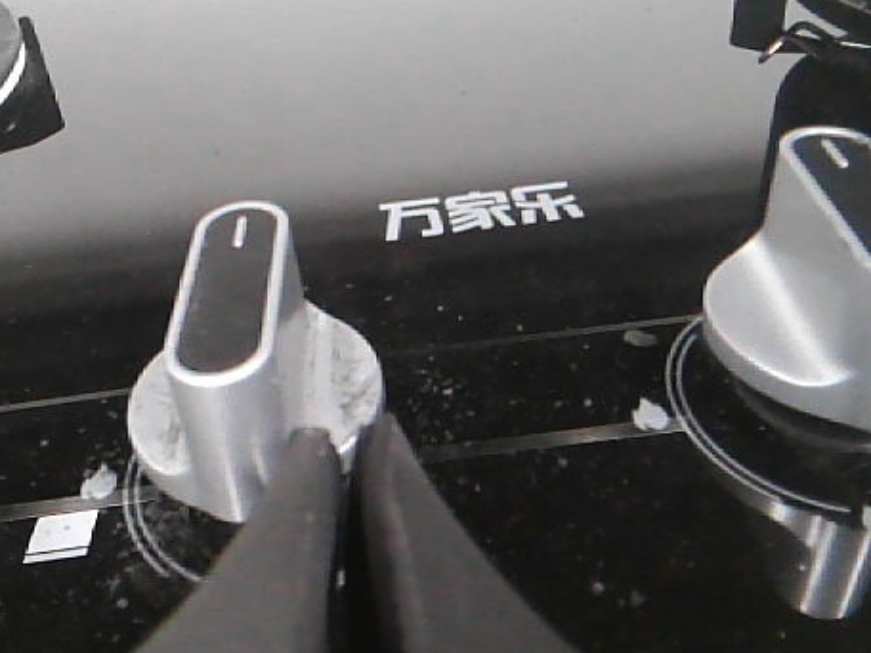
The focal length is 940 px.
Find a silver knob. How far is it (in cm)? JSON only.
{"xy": [254, 365], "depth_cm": 12.7}
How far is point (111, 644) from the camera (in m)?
0.140
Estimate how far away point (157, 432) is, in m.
0.150
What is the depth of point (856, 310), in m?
0.135
